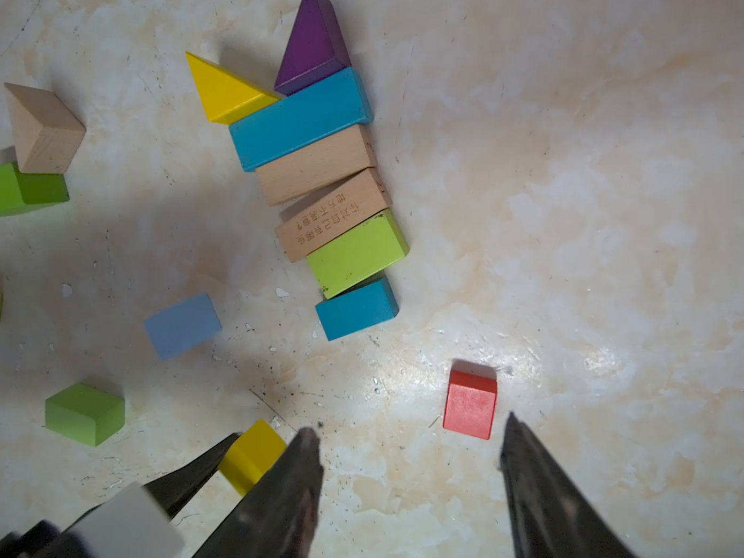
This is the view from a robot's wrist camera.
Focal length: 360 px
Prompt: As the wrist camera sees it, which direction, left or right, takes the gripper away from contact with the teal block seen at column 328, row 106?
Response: right

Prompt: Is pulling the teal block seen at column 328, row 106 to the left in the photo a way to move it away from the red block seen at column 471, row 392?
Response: yes

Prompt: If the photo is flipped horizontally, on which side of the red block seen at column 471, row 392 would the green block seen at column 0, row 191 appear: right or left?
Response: right

